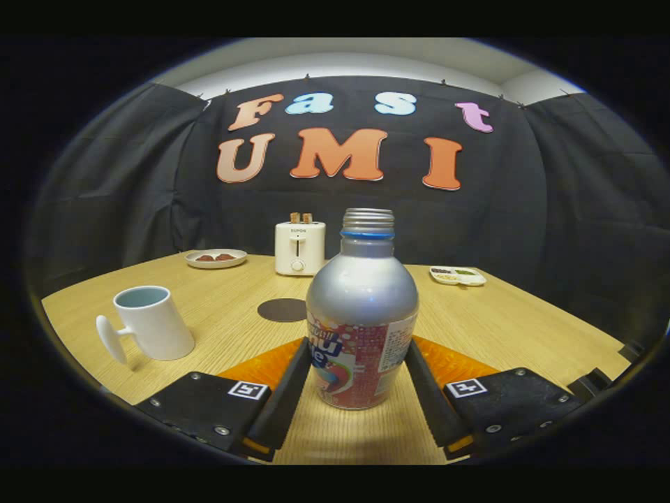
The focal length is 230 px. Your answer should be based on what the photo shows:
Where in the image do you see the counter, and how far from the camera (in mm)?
(512, 328), 276 mm

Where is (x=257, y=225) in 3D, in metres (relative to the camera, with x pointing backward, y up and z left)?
(-0.902, 0.126, 0.328)

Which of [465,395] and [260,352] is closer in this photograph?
[465,395]

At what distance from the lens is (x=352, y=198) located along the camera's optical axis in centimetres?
83.1

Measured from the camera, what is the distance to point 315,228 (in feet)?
2.01

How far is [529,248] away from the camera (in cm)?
68.3

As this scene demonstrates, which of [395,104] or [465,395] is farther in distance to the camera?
[395,104]

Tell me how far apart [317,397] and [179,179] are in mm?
1206

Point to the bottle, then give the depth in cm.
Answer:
(362, 314), 10.5 cm

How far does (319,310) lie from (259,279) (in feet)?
1.58

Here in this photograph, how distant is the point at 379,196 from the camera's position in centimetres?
81.3

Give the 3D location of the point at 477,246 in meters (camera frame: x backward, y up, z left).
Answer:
(-0.768, 0.023, -0.564)

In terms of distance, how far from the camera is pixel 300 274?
0.61m

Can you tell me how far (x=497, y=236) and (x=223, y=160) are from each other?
127.7 cm

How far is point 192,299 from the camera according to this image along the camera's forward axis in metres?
0.37

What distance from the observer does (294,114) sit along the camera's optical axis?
820 millimetres

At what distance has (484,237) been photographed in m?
0.75

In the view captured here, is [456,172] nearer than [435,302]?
No

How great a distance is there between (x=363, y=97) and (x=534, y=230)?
1006mm
